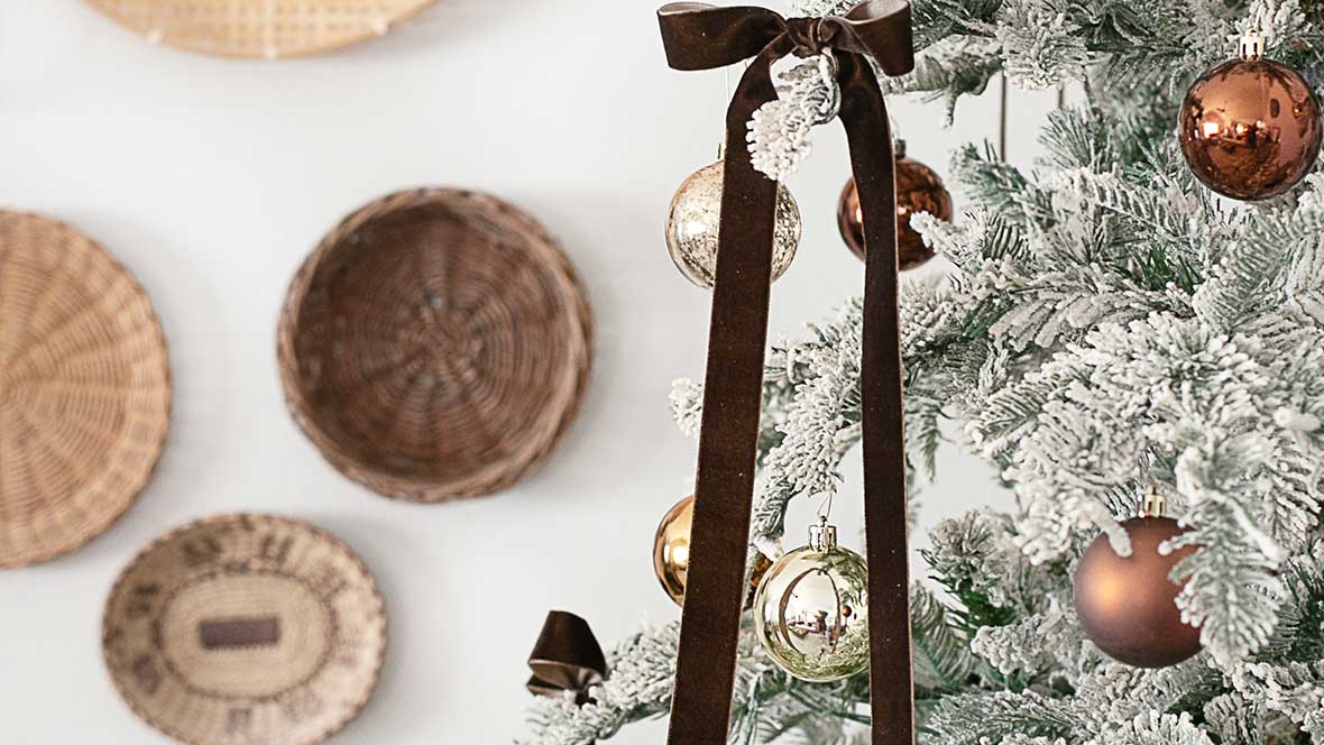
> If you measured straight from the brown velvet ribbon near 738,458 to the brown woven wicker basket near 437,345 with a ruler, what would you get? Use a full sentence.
The Euclidean distance from the brown velvet ribbon near 738,458 to the brown woven wicker basket near 437,345 measures 0.72 m.
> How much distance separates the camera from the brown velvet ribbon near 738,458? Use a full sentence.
The z-distance from the camera to the brown velvet ribbon near 738,458 is 1.18 m.
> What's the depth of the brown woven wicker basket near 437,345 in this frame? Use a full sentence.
In this image, the depth of the brown woven wicker basket near 437,345 is roughly 1.87 m.
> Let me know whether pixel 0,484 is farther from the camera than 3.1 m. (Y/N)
N.
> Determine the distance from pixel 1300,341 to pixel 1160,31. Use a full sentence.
The segment joining pixel 1300,341 and pixel 1160,31 has a length of 0.24 m.
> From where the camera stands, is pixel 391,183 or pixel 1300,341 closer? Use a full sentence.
Comparing pixel 391,183 and pixel 1300,341, the smaller distance from the camera belongs to pixel 1300,341.
